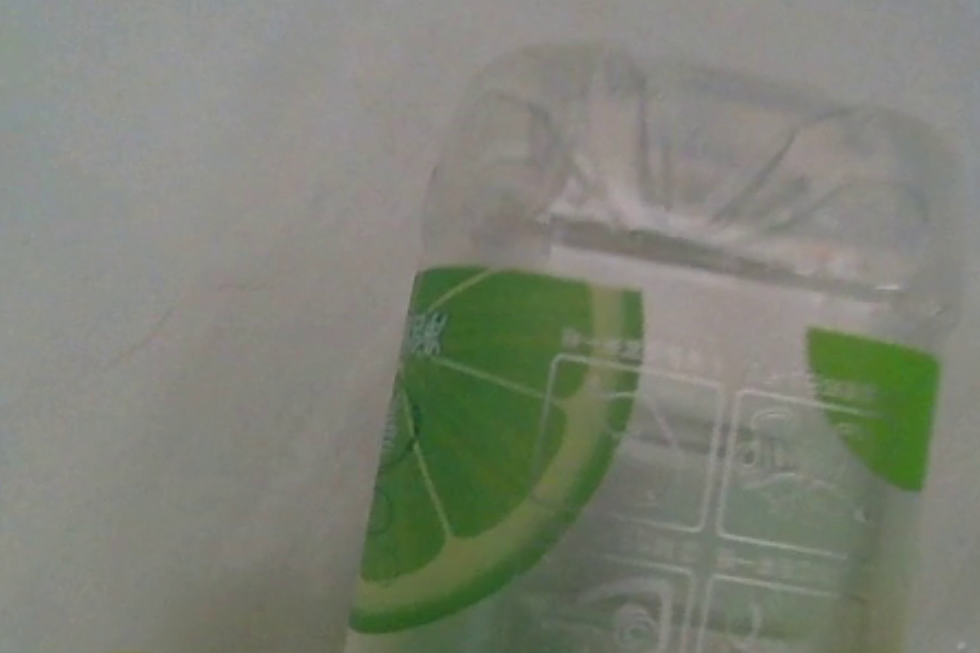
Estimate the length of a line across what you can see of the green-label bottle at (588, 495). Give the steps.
Physical span ≈ 5.1 cm
Endpoints: (380, 463), (913, 546)
Span in pixels = √((913 - 380)² + (546 - 463)²) = 539 px
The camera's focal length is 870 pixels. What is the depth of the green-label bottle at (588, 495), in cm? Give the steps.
Depth = focal length · physical span / span in pixels = 870 · 5.1 / 539 = 8.2 cm
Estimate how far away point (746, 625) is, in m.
0.08
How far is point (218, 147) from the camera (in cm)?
13.1
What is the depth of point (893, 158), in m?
0.14
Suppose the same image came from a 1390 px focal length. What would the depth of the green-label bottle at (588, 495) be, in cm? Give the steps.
Depth = focal length · physical span / span in pixels = 1390 · 5.1 / 539 = 13.2 cm
